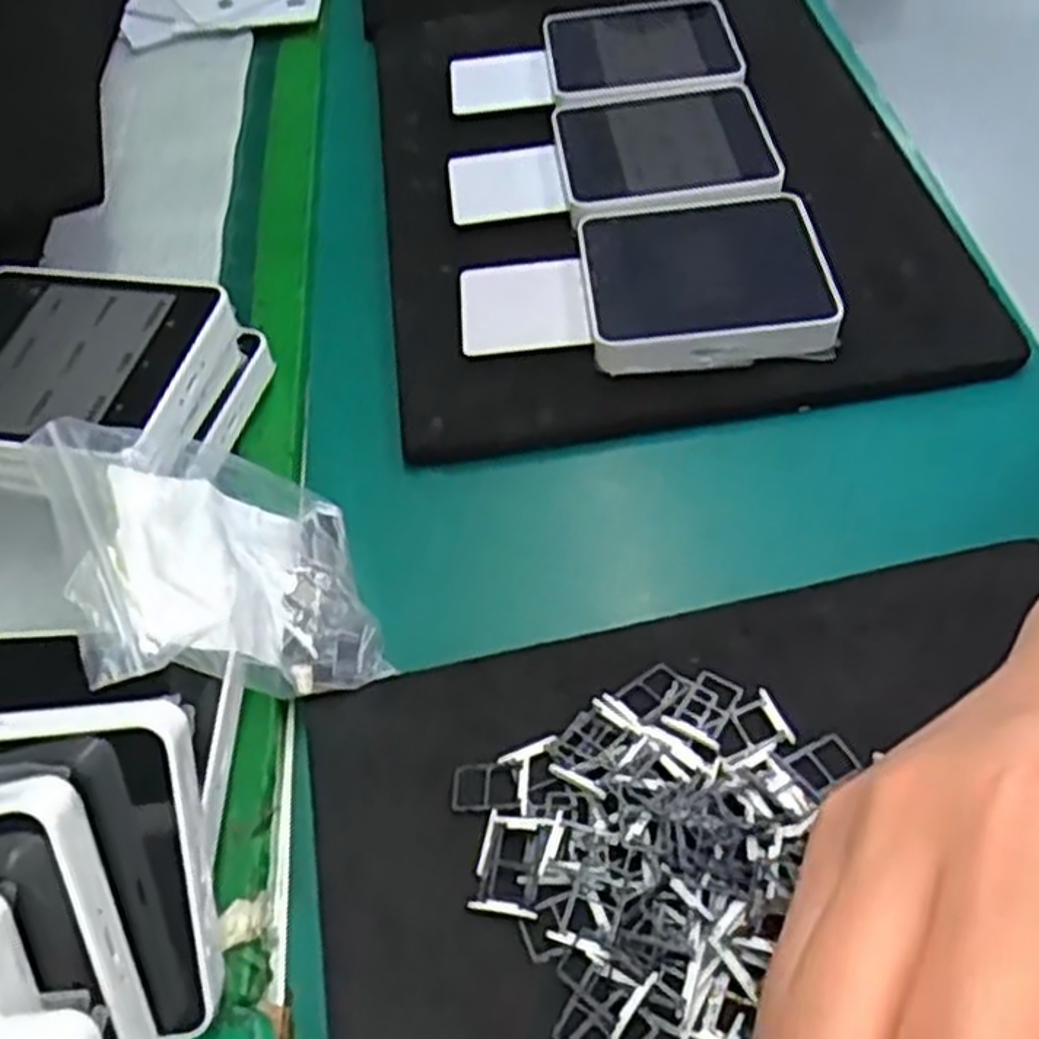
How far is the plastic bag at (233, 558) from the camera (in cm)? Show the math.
Opposite edges: (33, 437), (391, 671)
True size ≈ 13.4 cm
Size in pixels = √((391 − 33)² + (671 − 437)²) = 428 px
Focal length ≈ 990 px
Distance from the camera = focal length × true size ÷ size in pixels = 990 × 13.4 ÷ 428 = 31.0 cm
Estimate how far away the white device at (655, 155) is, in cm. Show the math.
Opposite edges: (560, 169), (771, 136)
True size ≈ 10.1 cm
Size in pixels = √((771 − 560)² + (169 − 136)²) = 214 px
Distance from the camera = focal length × true size ÷ size in pixels = 990 × 10.1 ÷ 214 = 46.7 cm
